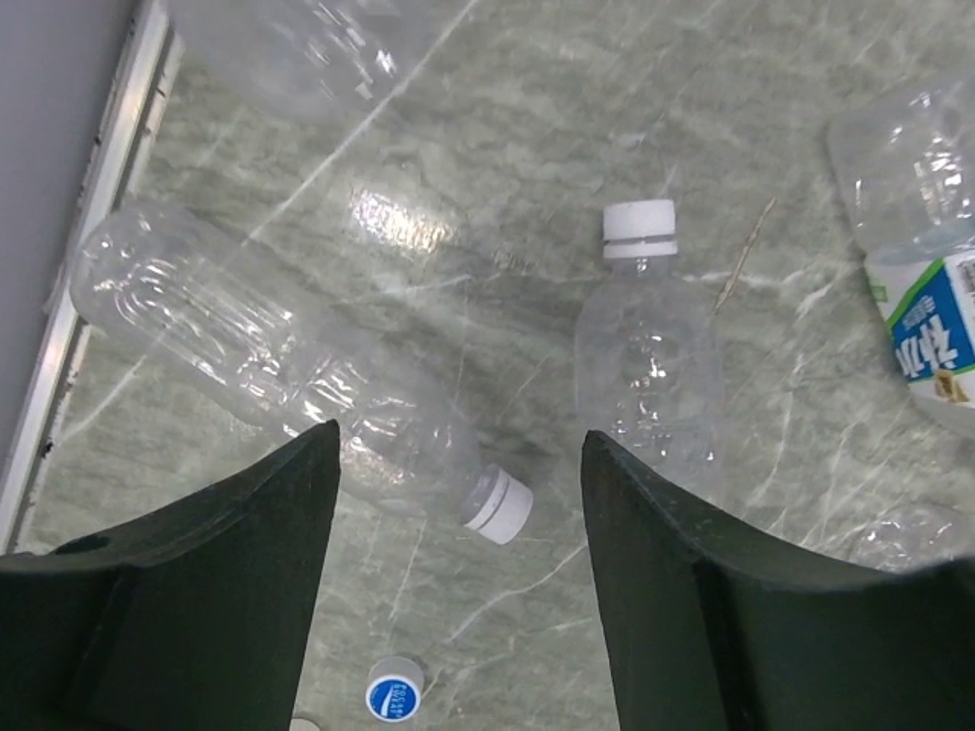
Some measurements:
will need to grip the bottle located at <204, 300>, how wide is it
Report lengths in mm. 65 mm
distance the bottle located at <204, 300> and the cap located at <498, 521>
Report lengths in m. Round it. 0.17 m
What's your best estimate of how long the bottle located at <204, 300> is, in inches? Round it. 9 in
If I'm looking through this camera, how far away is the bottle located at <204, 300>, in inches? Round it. 11 in
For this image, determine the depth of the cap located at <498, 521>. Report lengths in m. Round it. 0.27 m
